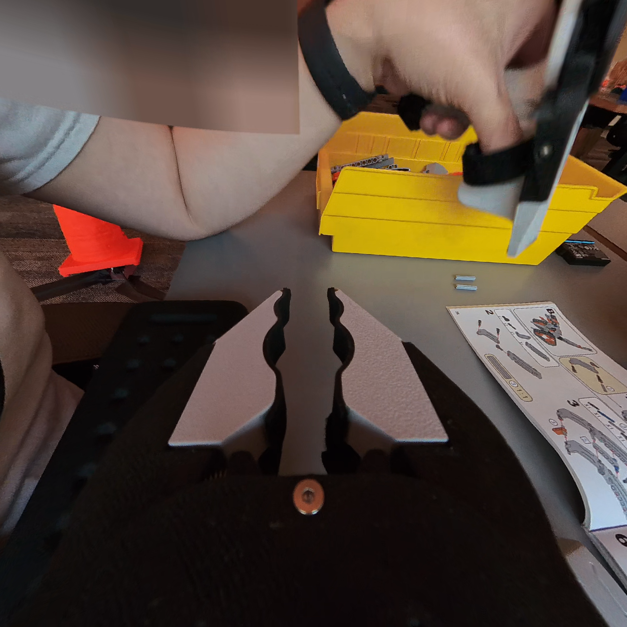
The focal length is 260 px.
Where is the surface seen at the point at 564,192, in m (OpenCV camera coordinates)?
(0.241, -0.116, 0.253)

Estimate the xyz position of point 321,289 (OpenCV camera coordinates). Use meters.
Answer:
(0.009, -0.025, 0.277)

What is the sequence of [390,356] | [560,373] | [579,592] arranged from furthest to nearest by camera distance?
1. [560,373]
2. [390,356]
3. [579,592]

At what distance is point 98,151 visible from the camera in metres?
0.205

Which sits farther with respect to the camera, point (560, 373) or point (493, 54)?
point (560, 373)

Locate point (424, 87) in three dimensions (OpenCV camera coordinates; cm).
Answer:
(6.8, -13.9, 16.2)

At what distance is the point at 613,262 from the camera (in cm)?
35.6

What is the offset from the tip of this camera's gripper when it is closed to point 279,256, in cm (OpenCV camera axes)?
(-3.9, -5.4, 15.6)

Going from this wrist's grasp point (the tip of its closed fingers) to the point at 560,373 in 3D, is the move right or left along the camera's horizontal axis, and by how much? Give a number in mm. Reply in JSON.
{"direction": "right", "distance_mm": 210}

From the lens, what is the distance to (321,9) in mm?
156

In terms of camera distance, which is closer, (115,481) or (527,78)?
(115,481)

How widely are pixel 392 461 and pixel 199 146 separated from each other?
0.278 metres

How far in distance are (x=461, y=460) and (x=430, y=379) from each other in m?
0.024

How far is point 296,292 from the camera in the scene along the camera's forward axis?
271mm

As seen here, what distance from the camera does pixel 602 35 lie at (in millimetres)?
118

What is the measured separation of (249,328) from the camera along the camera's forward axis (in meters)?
0.102

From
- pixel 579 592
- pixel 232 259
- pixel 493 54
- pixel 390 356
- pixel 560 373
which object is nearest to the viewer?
pixel 579 592

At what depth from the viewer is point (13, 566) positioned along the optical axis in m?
0.115

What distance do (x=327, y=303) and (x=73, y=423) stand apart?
204mm

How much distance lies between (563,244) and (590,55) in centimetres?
31.3

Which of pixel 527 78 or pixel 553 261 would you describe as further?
pixel 553 261

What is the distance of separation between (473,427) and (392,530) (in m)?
0.035

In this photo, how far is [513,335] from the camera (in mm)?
253

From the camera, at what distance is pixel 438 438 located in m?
0.064

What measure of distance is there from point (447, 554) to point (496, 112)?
0.209 m

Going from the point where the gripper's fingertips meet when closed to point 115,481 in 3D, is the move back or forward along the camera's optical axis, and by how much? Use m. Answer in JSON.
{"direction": "back", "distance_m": 0.097}

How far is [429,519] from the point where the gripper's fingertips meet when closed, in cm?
11.9
